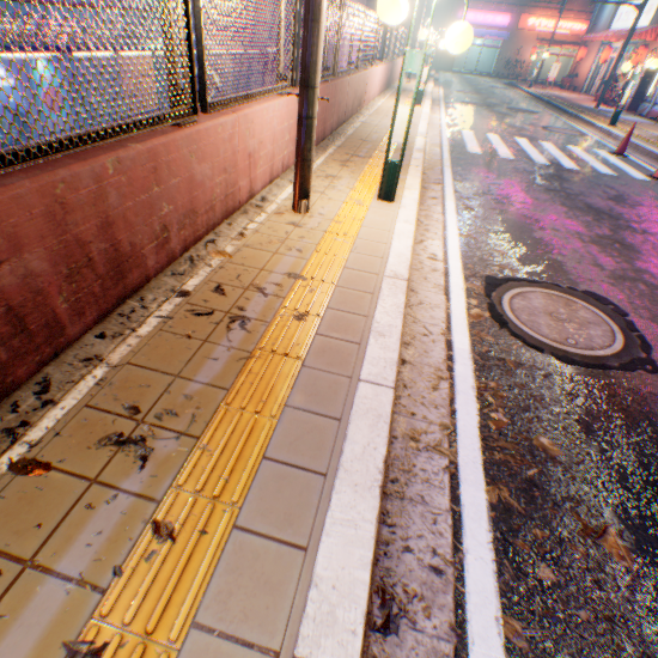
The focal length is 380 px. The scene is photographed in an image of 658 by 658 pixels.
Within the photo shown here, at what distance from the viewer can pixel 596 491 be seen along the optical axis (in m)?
2.25

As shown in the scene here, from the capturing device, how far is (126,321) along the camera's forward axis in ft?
8.43

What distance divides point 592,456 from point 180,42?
3.87 m

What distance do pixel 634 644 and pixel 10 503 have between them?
2697 mm

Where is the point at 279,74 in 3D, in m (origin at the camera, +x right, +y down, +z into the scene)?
(-0.64, -3.29, 4.78)

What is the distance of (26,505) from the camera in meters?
1.62

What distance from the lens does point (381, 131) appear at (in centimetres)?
899

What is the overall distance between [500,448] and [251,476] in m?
1.53

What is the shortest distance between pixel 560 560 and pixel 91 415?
245 centimetres

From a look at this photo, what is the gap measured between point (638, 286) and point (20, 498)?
222 inches

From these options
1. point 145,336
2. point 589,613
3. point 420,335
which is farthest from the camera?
point 420,335

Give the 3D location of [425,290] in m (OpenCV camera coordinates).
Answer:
(0.94, -0.39, 3.76)

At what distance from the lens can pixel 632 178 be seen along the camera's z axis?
8644 mm

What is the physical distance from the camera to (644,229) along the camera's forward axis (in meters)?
5.97

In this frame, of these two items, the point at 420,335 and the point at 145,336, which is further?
the point at 420,335

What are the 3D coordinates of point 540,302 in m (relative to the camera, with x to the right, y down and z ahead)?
(2.10, -0.28, 3.86)

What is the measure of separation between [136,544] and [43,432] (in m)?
0.81

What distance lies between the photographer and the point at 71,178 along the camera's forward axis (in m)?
2.00

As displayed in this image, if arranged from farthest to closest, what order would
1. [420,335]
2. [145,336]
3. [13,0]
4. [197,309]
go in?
[13,0] → [420,335] → [197,309] → [145,336]

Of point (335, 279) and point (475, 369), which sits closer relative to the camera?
point (475, 369)

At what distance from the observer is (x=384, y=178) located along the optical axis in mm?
4890

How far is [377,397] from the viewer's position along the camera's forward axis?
2325 millimetres

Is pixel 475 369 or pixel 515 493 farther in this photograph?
pixel 475 369
